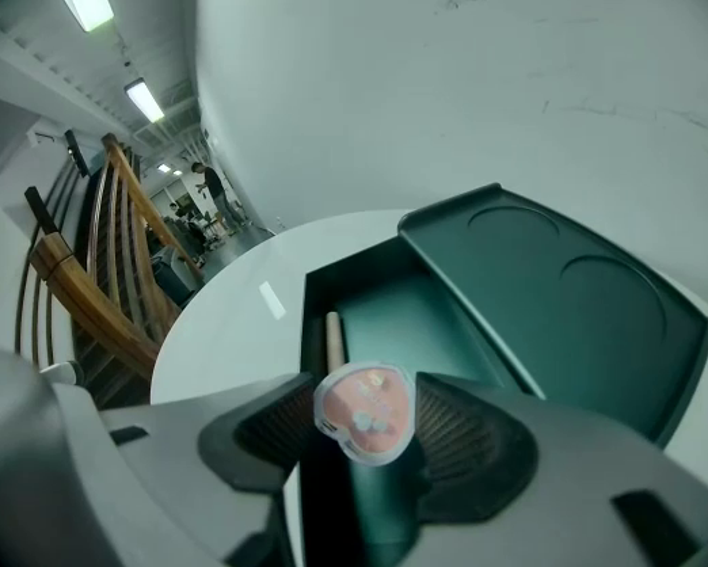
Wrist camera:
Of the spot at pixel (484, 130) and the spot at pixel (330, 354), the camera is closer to the spot at pixel (330, 354).
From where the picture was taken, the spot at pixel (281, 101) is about 21.2 inches away.
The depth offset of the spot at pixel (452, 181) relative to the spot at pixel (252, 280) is -3.0 inches.
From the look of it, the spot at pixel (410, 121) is 11.6 inches from the camera.
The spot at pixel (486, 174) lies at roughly 10.1 inches from the camera.
